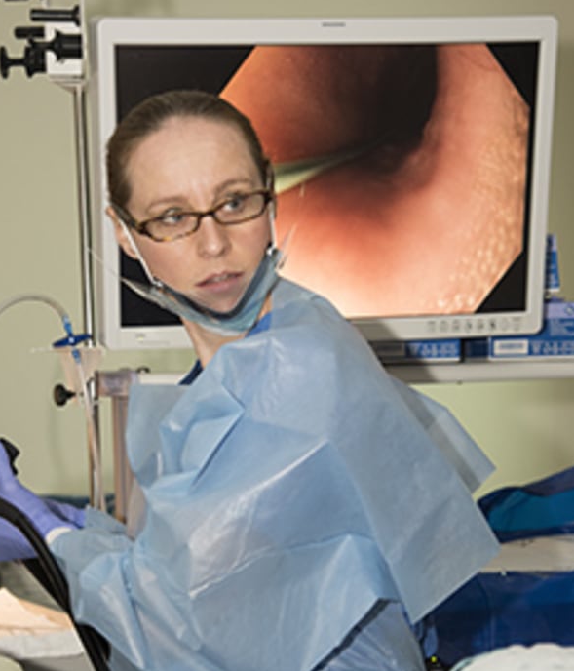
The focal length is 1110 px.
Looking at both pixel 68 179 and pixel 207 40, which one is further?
pixel 68 179

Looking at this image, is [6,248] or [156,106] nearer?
[156,106]

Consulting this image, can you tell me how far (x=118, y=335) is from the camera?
6.02 ft

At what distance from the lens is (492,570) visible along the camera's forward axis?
5.62ft

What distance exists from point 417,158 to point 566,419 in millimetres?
1414

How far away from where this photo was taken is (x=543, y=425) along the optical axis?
3096 mm

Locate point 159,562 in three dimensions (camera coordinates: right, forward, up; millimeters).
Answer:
(-133, 1146, -236)

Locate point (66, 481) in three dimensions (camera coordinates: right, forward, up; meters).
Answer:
(-0.57, 2.87, -0.38)

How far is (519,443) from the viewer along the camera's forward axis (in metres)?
3.09

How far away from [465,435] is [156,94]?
0.76 m

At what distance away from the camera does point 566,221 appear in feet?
10.1

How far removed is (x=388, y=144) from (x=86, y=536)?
948 millimetres

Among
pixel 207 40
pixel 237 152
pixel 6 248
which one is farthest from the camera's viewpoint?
pixel 6 248

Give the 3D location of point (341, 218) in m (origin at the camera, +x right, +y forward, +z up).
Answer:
(0.09, 1.90, 0.20)

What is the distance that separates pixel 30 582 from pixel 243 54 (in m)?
0.98

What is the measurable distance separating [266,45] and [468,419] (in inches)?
60.1

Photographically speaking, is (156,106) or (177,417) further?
(156,106)

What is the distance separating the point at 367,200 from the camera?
1915mm

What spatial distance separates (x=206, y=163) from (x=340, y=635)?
1.99 feet

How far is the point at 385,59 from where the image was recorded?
1884 mm

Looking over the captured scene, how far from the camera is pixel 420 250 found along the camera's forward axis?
194cm

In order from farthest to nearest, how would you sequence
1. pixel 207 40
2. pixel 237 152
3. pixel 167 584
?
pixel 207 40, pixel 237 152, pixel 167 584

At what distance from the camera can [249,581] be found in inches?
44.4
